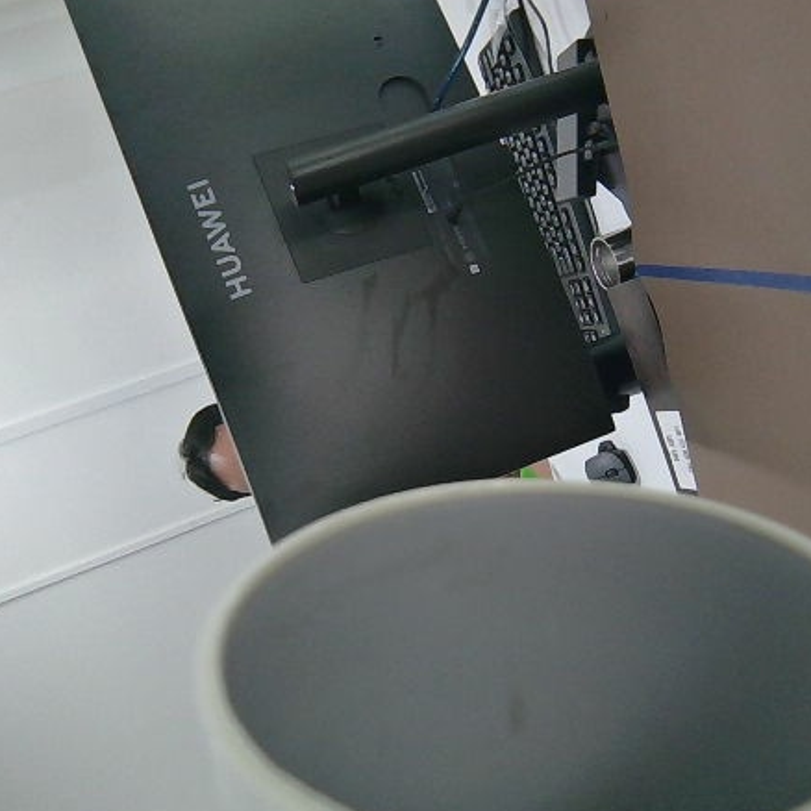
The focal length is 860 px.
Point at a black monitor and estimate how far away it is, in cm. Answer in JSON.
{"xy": [386, 332], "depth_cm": 72.4}
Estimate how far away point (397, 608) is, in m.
0.135
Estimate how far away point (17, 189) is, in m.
2.228
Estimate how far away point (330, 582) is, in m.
0.128
